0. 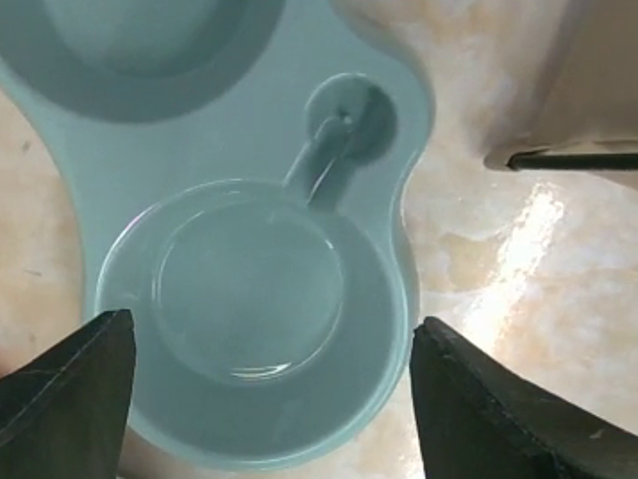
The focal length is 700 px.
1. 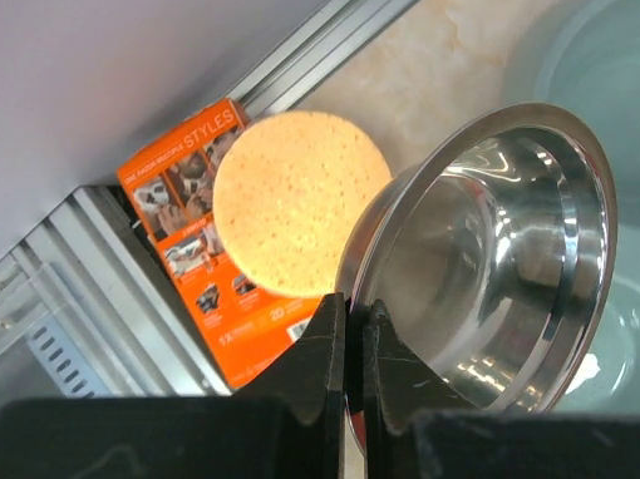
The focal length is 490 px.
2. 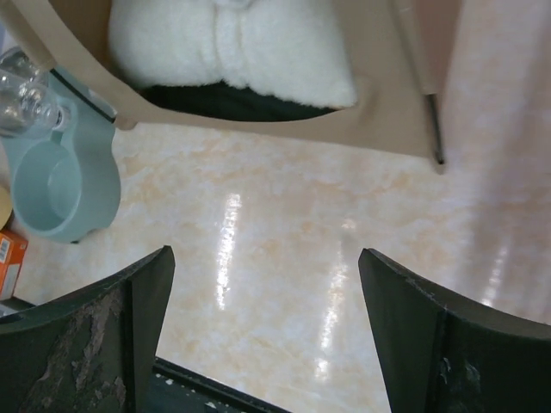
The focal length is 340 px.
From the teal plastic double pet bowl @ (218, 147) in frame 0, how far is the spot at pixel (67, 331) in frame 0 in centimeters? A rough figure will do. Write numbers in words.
fourteen centimetres
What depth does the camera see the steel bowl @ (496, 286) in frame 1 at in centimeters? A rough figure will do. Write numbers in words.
twenty centimetres
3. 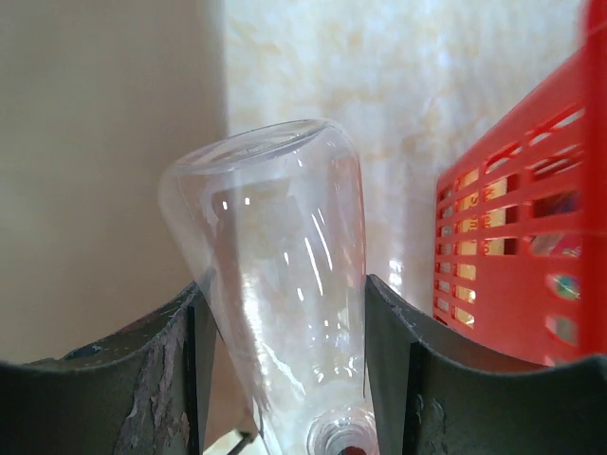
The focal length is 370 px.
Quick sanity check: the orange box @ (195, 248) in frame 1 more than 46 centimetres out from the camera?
no
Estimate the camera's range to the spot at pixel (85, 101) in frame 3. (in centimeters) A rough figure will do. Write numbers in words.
thirty-three centimetres
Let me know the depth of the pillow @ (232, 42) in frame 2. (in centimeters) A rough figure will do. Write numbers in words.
thirty-one centimetres
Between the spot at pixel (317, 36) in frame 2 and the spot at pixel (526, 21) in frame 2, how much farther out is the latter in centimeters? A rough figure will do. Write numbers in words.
five centimetres
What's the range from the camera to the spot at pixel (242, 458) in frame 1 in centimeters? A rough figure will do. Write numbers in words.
three centimetres
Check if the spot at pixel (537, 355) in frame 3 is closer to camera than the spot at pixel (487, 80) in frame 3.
yes
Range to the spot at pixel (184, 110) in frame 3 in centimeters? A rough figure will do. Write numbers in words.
thirty-three centimetres
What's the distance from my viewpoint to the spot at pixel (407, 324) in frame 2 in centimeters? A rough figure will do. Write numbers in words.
ten centimetres
